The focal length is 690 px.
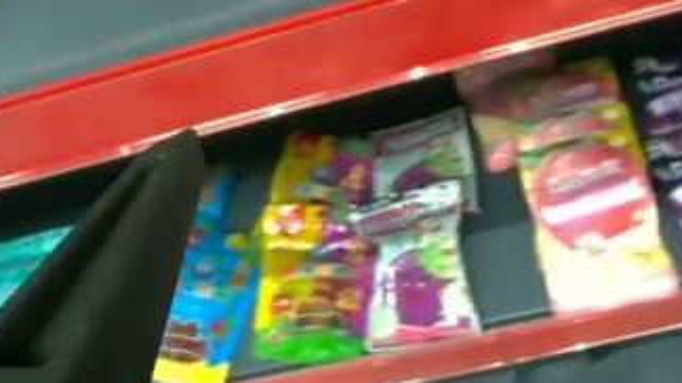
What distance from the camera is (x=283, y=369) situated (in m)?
0.649

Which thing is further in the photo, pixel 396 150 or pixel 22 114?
pixel 396 150

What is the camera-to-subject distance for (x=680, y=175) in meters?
0.613

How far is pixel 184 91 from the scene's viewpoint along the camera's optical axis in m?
0.308

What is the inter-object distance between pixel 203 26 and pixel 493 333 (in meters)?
0.422

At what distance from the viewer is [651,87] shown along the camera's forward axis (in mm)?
669

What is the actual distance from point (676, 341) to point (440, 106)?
0.498 meters

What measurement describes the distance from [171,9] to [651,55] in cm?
54.8

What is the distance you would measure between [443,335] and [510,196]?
0.509 feet

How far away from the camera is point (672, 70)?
0.668m

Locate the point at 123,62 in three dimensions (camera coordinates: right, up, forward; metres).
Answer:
(-0.091, 0.055, 0.308)

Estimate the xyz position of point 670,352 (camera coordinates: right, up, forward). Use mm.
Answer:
(458, -225, 915)

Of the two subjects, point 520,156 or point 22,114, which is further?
point 520,156

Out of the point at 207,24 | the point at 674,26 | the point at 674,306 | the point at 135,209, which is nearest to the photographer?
the point at 135,209

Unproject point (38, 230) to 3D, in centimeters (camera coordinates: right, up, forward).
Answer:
(-33.3, -4.4, 81.9)

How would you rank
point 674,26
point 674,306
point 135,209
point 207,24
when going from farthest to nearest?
point 674,26
point 674,306
point 207,24
point 135,209

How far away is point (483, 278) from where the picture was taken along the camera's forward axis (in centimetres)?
64.2

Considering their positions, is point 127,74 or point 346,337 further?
point 346,337

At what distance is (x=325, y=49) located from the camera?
0.956ft

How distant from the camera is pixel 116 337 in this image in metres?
0.095

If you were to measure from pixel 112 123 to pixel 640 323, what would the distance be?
0.486m

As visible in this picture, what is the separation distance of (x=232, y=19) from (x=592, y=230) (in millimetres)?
428

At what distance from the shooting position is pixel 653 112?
656mm
